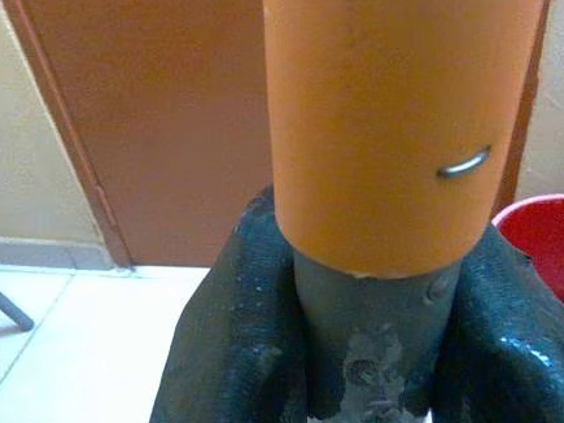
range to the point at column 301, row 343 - 6.6 cm.
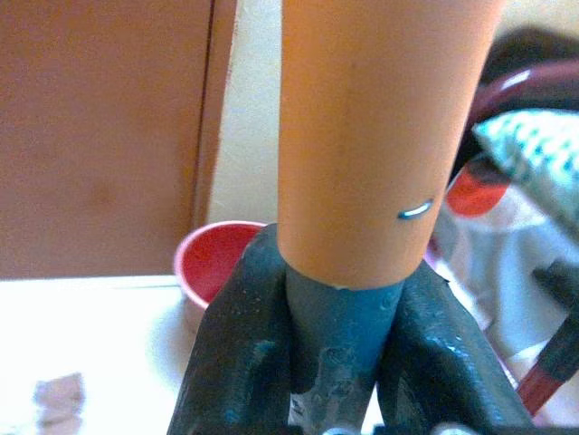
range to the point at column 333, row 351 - 6.5 cm.
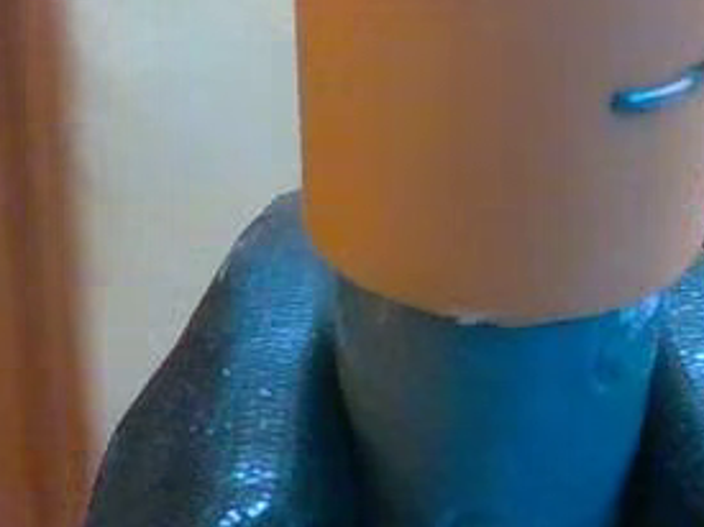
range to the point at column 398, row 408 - 6.4 cm.
